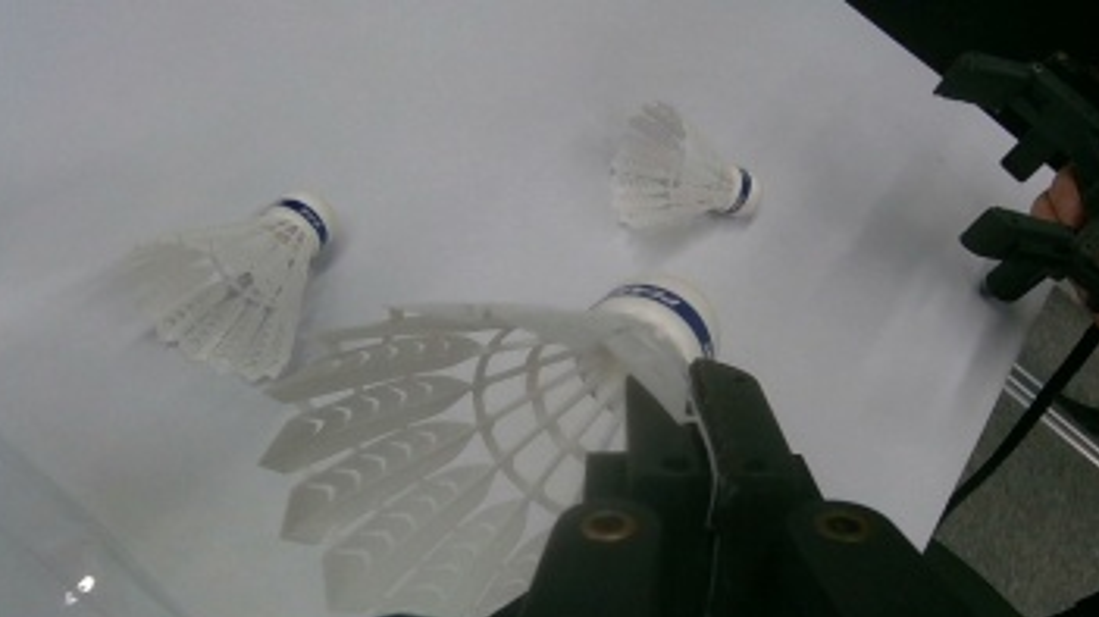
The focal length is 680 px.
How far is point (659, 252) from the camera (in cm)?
35.8
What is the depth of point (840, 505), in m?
0.08
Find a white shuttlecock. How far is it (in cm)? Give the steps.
Position in the image: (217, 277)
Edges: (145, 244), (303, 295)
Size in the image = sqrt((303 - 145)^2 + (295 - 244)^2) = 166 px
Actual size: about 6.7 cm
Depth = focal length * actual size / size in the image = 680 * 6.7 / 166 = 27.4 cm
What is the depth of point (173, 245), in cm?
27.6
